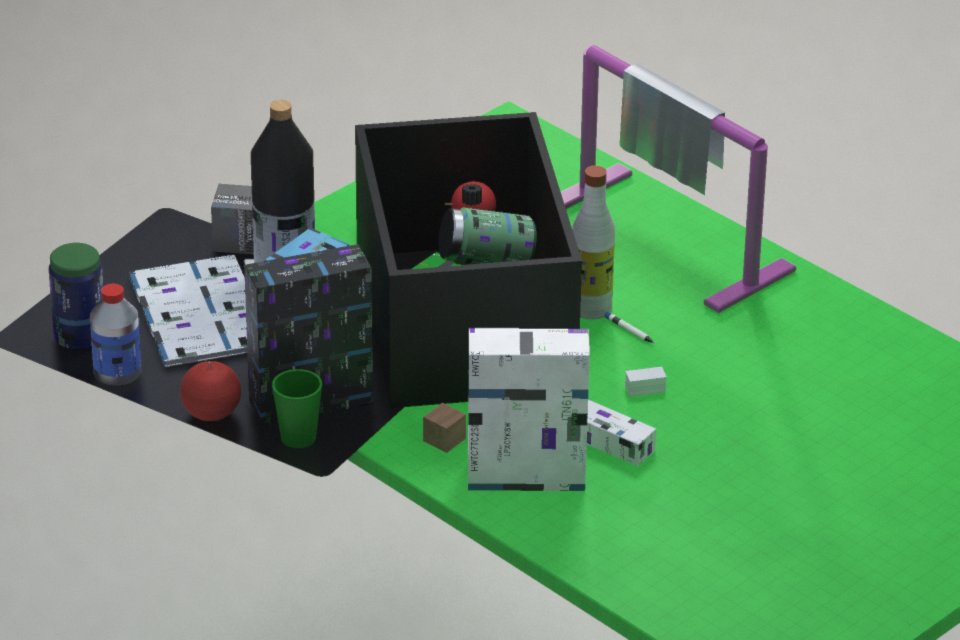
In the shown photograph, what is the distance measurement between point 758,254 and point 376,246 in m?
0.569

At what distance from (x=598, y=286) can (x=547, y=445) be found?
0.403m

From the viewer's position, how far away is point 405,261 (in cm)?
507.2

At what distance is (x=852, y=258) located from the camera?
6.704 meters

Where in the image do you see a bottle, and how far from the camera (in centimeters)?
(115, 338), 477.8 centimeters

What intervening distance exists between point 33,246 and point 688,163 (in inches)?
81.47

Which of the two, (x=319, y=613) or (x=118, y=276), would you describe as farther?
(x=319, y=613)

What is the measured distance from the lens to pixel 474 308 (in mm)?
4712

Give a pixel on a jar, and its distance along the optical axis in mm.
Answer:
(74,293), 4829 mm

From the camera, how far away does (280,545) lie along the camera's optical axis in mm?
5978

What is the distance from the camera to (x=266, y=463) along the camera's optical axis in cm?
616.4

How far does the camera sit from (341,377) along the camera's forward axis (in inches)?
187.08

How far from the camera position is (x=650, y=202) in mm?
5211

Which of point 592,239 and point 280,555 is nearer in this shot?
point 592,239

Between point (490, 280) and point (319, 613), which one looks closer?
point (490, 280)

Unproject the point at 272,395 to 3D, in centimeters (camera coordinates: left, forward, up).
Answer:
(28.0, 473.0, -10.2)

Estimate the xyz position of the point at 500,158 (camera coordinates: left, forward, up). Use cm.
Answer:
(-2.9, 502.2, 23.1)

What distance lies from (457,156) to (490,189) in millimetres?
75

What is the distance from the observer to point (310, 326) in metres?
4.686
